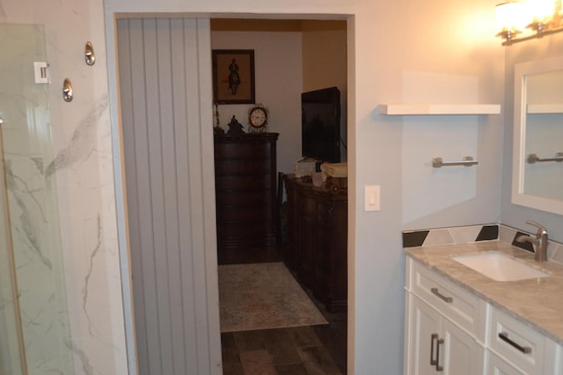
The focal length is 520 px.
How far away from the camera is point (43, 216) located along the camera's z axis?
2195mm

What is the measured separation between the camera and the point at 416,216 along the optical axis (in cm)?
267

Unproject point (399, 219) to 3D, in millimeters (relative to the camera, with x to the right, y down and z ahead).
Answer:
(604, 165, 2648)

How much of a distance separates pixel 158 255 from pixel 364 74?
52.9 inches

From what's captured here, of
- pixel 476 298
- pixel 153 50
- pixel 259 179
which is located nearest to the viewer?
pixel 476 298

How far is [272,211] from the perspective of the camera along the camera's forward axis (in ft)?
20.1

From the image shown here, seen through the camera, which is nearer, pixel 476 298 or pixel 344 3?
pixel 476 298

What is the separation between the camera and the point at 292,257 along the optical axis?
5.13 m

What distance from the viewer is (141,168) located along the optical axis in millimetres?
2467

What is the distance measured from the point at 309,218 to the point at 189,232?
203cm

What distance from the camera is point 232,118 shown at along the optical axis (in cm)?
615

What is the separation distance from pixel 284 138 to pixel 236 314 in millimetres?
2950

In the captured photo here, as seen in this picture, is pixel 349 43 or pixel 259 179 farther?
pixel 259 179

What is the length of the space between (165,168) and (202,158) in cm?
19

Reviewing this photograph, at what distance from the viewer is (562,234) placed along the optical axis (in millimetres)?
2304

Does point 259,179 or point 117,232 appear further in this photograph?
point 259,179

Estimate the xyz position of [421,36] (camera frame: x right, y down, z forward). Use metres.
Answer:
(0.68, -0.74, 2.54)

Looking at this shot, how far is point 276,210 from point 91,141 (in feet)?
13.1

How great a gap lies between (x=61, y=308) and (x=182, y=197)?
0.74 metres

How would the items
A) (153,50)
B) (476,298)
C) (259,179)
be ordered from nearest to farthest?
(476,298)
(153,50)
(259,179)

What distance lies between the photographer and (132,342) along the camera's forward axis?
7.97 feet

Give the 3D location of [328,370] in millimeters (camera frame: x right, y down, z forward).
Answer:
(287, 1123, 3153)

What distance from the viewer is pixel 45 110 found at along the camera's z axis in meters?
2.17
